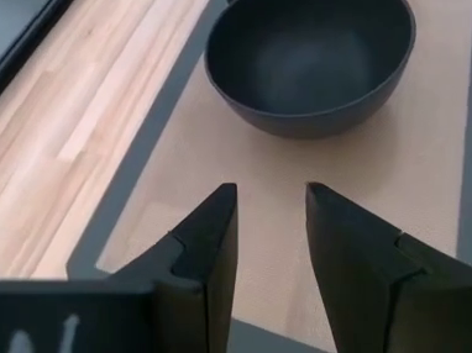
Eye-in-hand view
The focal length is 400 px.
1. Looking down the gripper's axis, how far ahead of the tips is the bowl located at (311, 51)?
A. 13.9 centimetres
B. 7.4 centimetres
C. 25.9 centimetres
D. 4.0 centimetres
C
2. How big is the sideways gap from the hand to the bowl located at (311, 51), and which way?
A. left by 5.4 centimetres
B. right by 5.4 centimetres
B
